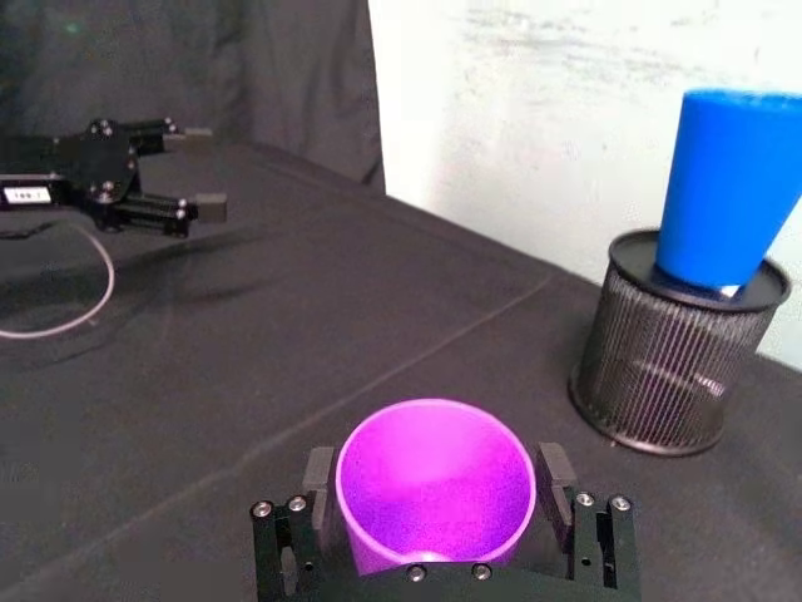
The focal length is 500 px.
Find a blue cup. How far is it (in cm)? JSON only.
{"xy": [736, 169], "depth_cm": 20.4}
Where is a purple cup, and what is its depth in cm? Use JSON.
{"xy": [435, 479], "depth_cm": 16.9}
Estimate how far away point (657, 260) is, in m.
0.256
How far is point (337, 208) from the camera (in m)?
0.564
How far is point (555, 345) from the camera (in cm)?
35.3
